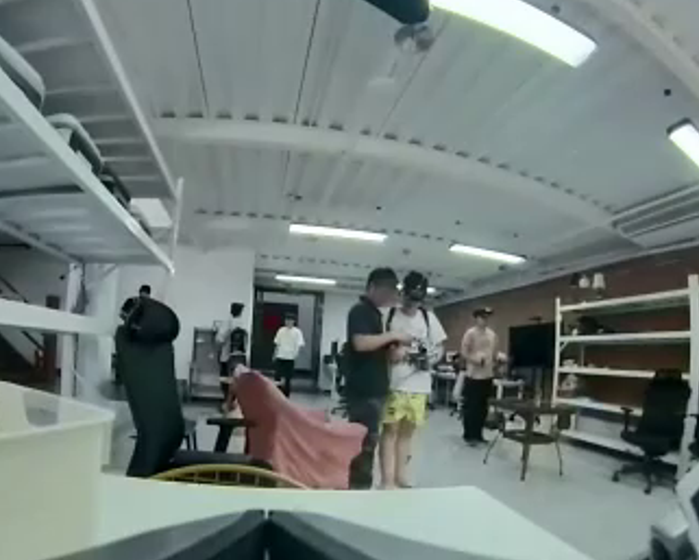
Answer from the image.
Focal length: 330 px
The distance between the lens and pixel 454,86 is 235 cm.
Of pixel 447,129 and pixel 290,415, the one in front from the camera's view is pixel 290,415.
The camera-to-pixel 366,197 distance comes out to 407 cm.
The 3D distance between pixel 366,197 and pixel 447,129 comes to 140 cm.
